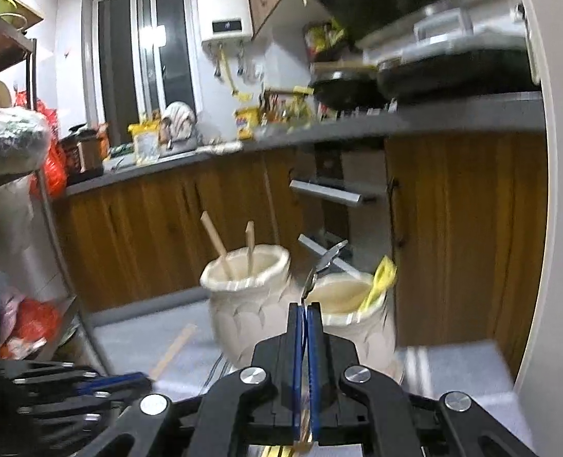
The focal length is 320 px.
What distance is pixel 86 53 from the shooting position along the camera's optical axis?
5.424 feet

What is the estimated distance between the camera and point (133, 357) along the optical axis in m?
1.236

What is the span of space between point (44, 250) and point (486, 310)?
157.3 cm

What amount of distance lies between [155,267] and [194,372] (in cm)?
132.3

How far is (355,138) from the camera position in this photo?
75.2 cm

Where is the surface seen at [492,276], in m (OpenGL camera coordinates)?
(0.333, -0.075, -0.418)

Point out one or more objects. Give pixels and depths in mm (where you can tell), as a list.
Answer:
- yellow utensil (380, 280): 261 mm
- metal spoon (323, 262)

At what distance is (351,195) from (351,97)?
0.621m

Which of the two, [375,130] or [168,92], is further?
[168,92]

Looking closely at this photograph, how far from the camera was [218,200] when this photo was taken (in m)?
1.606

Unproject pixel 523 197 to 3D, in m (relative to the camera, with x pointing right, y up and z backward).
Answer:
(0.325, 0.045, -0.334)

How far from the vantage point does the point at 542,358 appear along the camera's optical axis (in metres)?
0.232

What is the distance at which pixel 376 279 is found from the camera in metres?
0.266

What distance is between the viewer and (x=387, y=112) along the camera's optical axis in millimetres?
550

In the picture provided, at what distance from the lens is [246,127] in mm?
1893

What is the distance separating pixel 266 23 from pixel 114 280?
1727 millimetres

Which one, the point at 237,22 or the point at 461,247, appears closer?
the point at 461,247

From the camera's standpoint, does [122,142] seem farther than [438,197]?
Yes
